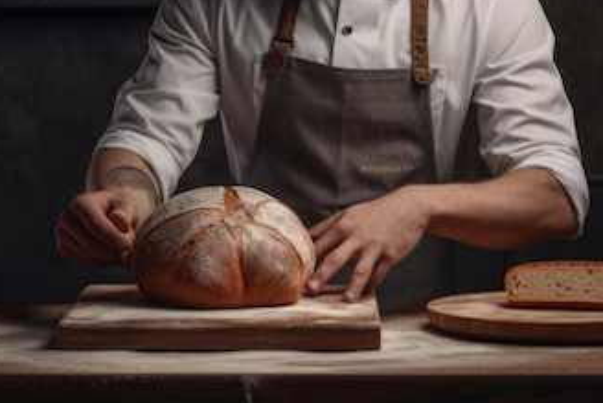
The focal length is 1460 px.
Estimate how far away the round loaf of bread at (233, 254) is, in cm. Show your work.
Edge pixels: (129, 255), (315, 255)
True size ~ 22.8 cm
Size in pixels = 315 - 129 = 186 px
Distance from the camera = focal length * true size / size in pixels = 1460 * 22.8 / 186 = 179.0 cm
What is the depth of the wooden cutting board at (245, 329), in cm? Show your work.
Edge pixels: (60, 316), (382, 320)
True size ~ 36.7 cm
Size in pixels = sqrt((382 - 60)**2 + (320 - 316)**2) = 322 px
Distance from the camera = focal length * true size / size in pixels = 1460 * 36.7 / 322 = 166.4 cm
